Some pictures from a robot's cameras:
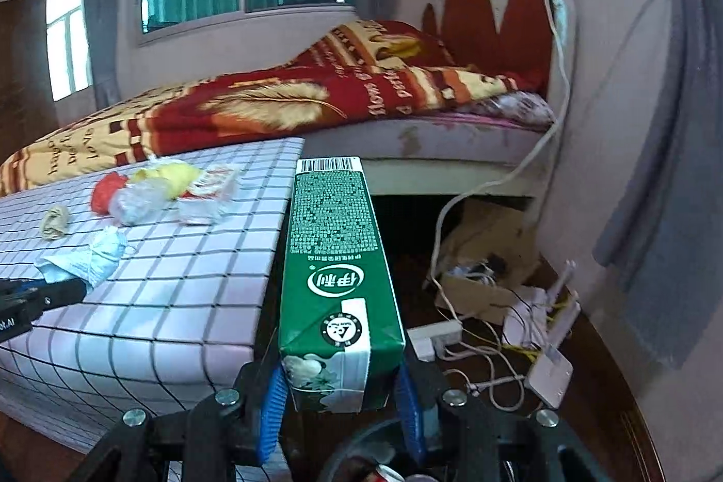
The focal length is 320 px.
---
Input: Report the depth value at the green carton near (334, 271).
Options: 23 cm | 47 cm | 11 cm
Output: 11 cm
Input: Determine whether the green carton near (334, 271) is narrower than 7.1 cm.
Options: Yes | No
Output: Yes
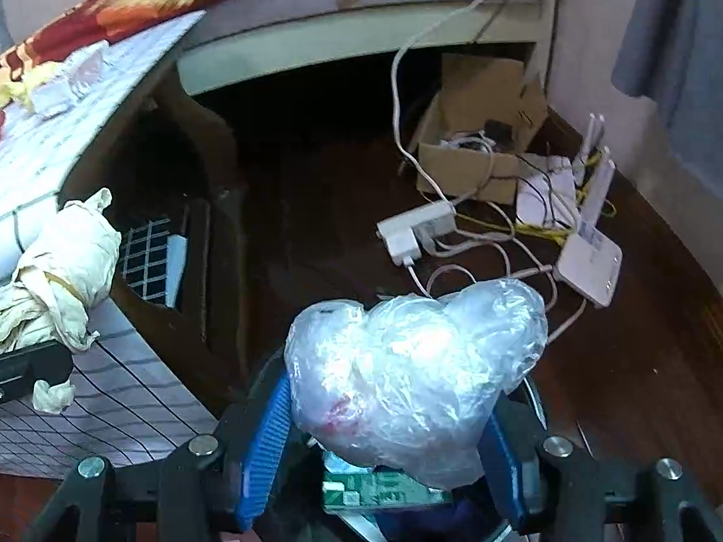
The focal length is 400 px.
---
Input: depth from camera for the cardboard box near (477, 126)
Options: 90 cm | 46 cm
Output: 90 cm
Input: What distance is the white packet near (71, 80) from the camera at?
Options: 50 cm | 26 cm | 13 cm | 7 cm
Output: 26 cm
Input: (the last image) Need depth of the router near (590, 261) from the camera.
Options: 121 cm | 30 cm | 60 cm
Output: 60 cm
